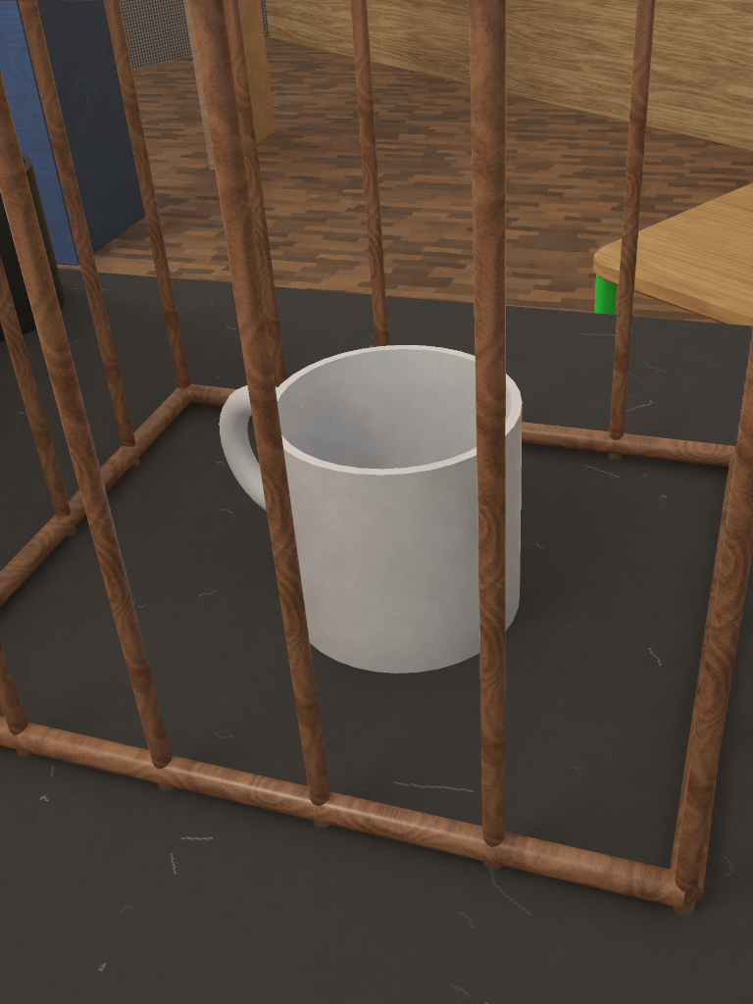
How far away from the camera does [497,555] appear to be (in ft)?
0.746

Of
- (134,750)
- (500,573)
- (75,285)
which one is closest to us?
(500,573)

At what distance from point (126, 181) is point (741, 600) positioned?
2928 mm

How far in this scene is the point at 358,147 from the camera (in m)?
3.405

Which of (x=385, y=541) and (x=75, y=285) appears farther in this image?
(x=75, y=285)

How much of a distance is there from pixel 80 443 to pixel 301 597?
0.201 ft

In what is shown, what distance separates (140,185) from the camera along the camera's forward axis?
441 millimetres

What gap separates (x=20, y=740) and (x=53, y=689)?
3.0 centimetres

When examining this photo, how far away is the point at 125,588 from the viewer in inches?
10.79

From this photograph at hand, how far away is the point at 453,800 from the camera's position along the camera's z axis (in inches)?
12.02

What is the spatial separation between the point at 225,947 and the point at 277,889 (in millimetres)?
20

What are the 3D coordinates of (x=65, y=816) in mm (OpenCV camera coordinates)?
(-88, 89, 310)

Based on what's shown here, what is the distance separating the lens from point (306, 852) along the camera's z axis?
0.294 meters

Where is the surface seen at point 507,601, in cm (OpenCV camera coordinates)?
(4.2, 3.2, 35.5)

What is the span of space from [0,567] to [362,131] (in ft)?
0.682

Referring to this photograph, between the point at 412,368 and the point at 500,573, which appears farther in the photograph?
the point at 412,368

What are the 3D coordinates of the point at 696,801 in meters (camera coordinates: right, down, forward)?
(0.072, 0.068, 0.248)

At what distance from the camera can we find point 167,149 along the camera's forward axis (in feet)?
11.547

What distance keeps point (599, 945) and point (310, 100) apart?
394.0 centimetres

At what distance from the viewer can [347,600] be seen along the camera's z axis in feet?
1.101

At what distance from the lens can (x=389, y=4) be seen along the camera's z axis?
4.084 meters

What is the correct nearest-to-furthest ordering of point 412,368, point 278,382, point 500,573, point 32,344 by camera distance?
point 500,573, point 412,368, point 278,382, point 32,344
